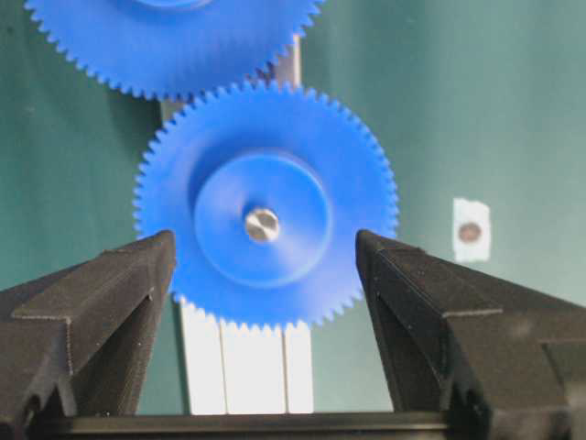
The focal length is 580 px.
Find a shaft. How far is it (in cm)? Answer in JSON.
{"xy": [262, 225], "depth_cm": 21.3}
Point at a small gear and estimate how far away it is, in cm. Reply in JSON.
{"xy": [265, 203], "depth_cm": 21.4}
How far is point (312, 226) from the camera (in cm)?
21.7
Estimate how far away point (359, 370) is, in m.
0.315
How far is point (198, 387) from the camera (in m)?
0.309
